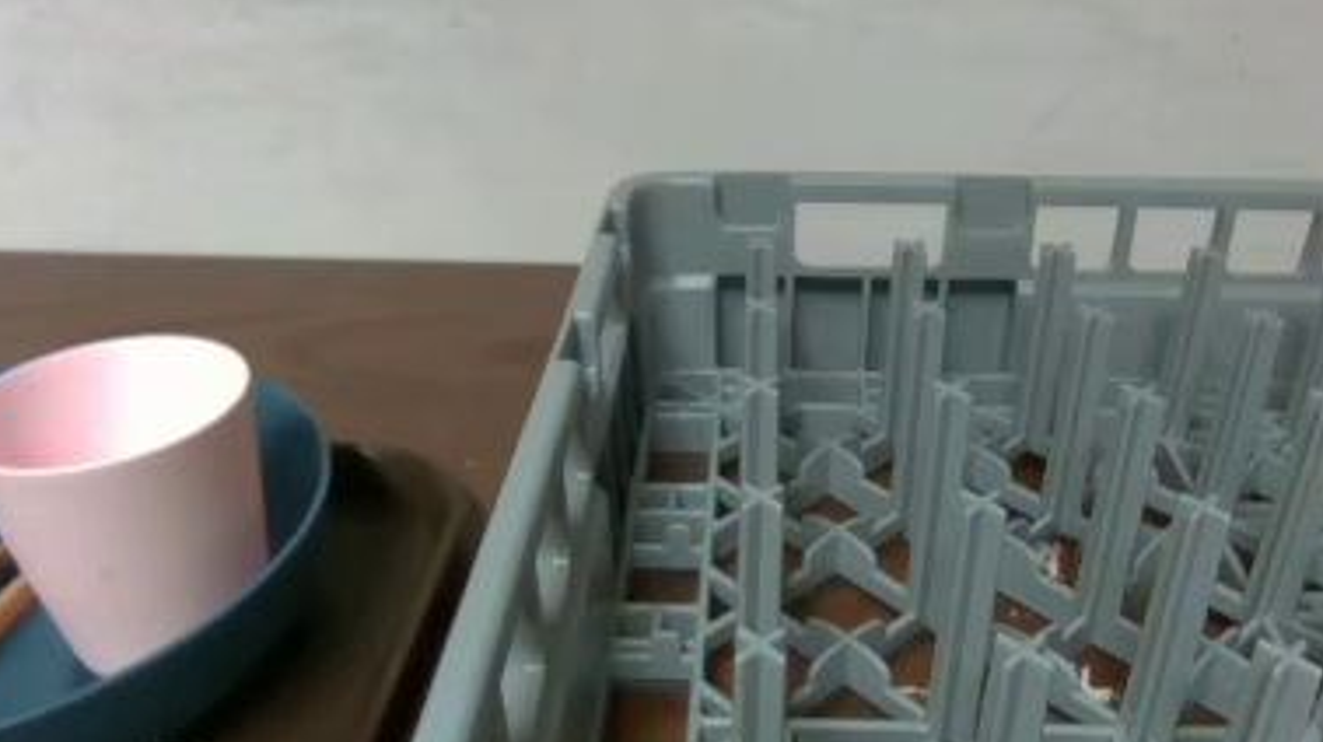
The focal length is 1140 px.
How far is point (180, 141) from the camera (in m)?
0.591
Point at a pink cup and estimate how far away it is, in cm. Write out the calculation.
Pixel: (103, 502)
Edges: (14, 552), (251, 409)
Size in pixels = sqrt((251 - 14)**2 + (552 - 409)**2) = 277 px
Real size ~ 6.9 cm
Depth = focal length * real size / size in pixels = 1140 * 6.9 / 277 = 28.4 cm
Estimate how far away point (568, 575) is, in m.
0.289
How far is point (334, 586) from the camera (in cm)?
37.1
